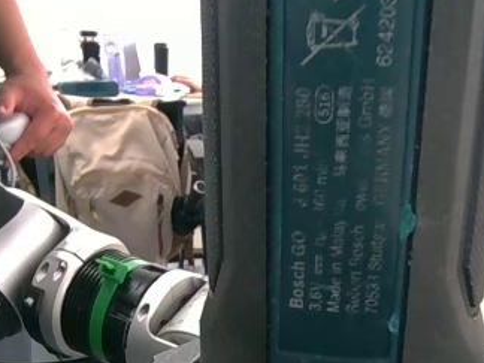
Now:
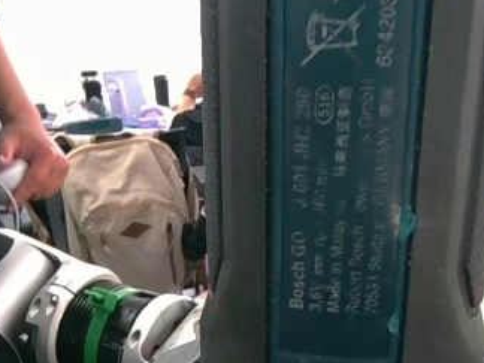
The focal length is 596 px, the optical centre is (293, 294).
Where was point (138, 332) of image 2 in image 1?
[147, 306]
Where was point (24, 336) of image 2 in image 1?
[29, 300]
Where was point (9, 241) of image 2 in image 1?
[19, 202]
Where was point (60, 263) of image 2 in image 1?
[70, 229]
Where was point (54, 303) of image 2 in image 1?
[62, 269]
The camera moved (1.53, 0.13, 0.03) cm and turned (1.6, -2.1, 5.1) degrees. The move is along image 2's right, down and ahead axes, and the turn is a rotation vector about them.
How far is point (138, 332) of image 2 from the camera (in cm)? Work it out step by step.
In image 1: (147, 306)
Lens distortion: small
Without the rotation = (147, 306) rotated by (-1.6, 2.1, -5.1) degrees = (172, 334)
Parallax in x = 172 − 138 = 34 px
Pixels from centre = 172 − 293 = -121 px
Depth = (focal length × move right − pixels from centre × move ahead) / parallax = (596 × 1.53 − (-121) × 0.03) / 34 = (911.88 − (-3.63)) / 34 = 915.51 / 34 = 26.9 cm
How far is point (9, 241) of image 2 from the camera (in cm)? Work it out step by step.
In image 1: (19, 202)
Lens distortion: small
Without the rotation = (19, 202) rotated by (-1.6, 2.1, -5.1) degrees = (40, 244)
Parallax in x = 40 − 9 = 31 px
Pixels from centre = 40 − 293 = -253 px
Depth = (focal length × move right − pixels from centre × move ahead) / parallax = (596 × 1.53 − (-253) × 0.03) / 31 = (911.88 − (-7.59)) / 31 = 919.47 / 31 = 29.7 cm
